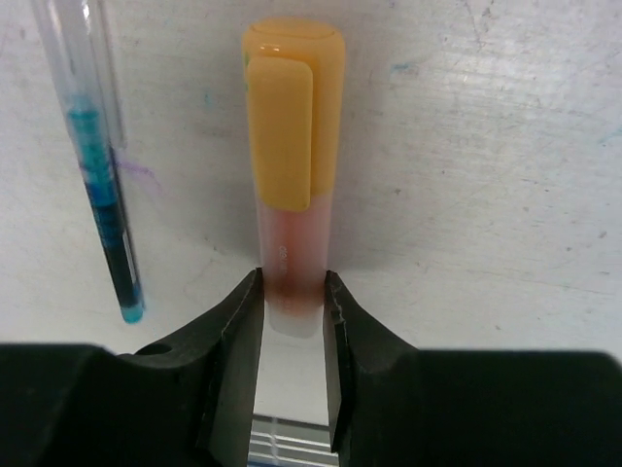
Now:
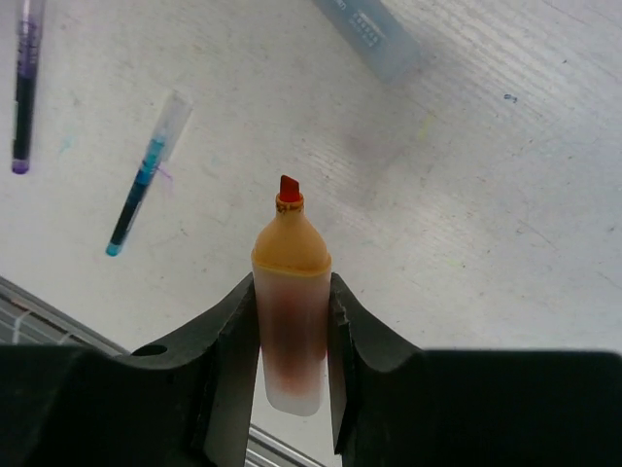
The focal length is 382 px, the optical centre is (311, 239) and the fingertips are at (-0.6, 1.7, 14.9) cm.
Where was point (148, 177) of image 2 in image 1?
[109, 189]
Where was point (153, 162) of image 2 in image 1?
[101, 158]
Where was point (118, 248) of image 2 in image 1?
[138, 308]
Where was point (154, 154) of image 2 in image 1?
[90, 141]
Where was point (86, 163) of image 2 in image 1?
[15, 206]
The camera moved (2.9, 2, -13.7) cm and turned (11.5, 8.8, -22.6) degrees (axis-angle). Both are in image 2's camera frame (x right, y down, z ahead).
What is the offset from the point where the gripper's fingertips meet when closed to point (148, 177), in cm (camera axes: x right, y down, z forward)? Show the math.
In image 1: (109, 189)
Lens distortion: small
With the camera's turn undone = (109, 189) rotated by (-11.5, -8.8, 22.6) degrees = (59, 173)
Shift in x = 59 - 148 = -89 px
Pixels from centre = 59 - 311 = -252 px
Depth = (focal length · move right - pixels from centre · move ahead) / shift = (382 · 2.9 - (-252) · (-13.7)) / (-89) = (1107.8 - 3452.4) / (-89) = -2344.6 / (-89) = 26.3 cm
Right of the camera = (x - centre x) · depth / focal length = (148 - 311) · 26.3 / 382 = -11.2 cm
Down from the camera = (y - centre y) · depth / focal length = (177 - 239) · 26.3 / 382 = -4.3 cm
Offset = (right, down, depth) - fingertips = (-11.2, -4.3, 26.3) - (-0.6, 1.7, 14.9) = (-10.6, -6.0, 11.4) cm
Between the fingers? no
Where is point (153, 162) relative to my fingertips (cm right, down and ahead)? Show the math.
In image 1: (101, 158)
Lens distortion: small
With the camera's turn undone = (101, 158) rotated by (-11.5, -8.8, 22.6) degrees = (67, 141)
Shift in x = 67 - 153 = -86 px
Pixels from centre = 67 - 311 = -244 px
Depth = (focal length · move right - pixels from centre · move ahead) / shift = (382 · 2.9 - (-244) · (-13.7)) / (-86) = (1107.8 - 3342.8) / (-86) = -2235 / (-86) = 26.0 cm
Right of the camera = (x - centre x) · depth / focal length = (153 - 311) · 26.0 / 382 = -10.8 cm
Down from the camera = (y - centre y) · depth / focal length = (162 - 239) · 26.0 / 382 = -5.2 cm
Offset = (right, down, depth) - fingertips = (-10.8, -5.2, 26.0) - (-0.6, 1.7, 14.9) = (-10.2, -6.9, 11.1) cm
Between the fingers? no
